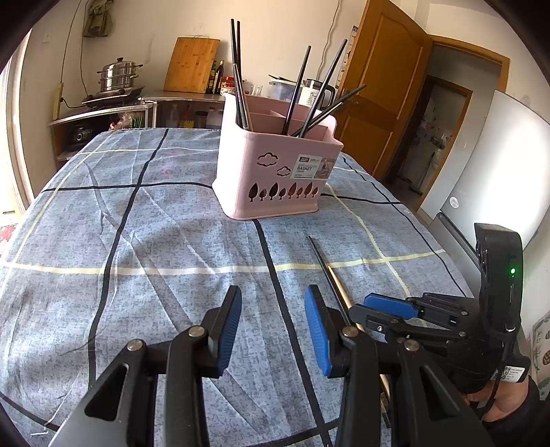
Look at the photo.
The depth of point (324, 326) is 8 centimetres.
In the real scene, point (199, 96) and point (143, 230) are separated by 116 centimetres, point to point.
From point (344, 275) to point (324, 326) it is 16 centimetres.
